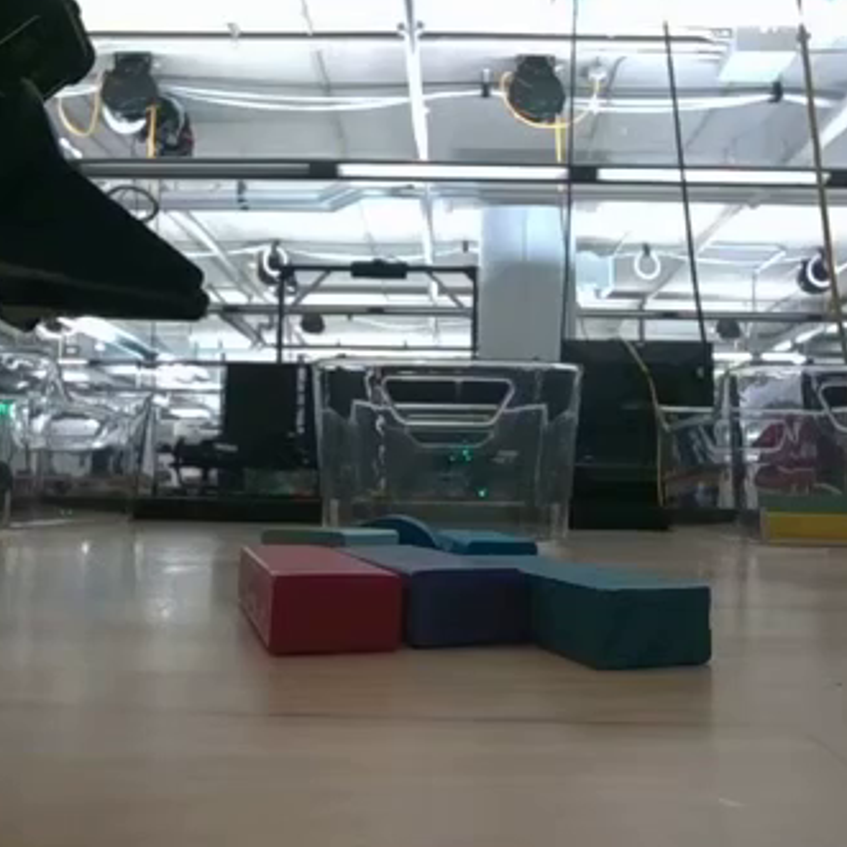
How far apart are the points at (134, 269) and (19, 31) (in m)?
0.096
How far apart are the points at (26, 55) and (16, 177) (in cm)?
6.3
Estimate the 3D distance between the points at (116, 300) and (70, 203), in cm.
4.9
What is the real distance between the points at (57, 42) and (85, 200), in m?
0.081
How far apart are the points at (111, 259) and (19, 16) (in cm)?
9.1
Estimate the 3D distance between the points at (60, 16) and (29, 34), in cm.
1.3
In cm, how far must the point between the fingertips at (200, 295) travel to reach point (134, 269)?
3.0
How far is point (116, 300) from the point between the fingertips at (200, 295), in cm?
3.6
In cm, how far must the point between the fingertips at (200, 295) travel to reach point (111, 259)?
3.7
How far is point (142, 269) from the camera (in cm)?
27.6
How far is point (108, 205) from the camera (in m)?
0.272
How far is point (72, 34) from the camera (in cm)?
31.2
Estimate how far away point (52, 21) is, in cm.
29.7
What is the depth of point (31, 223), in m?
0.267
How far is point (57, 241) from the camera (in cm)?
26.6
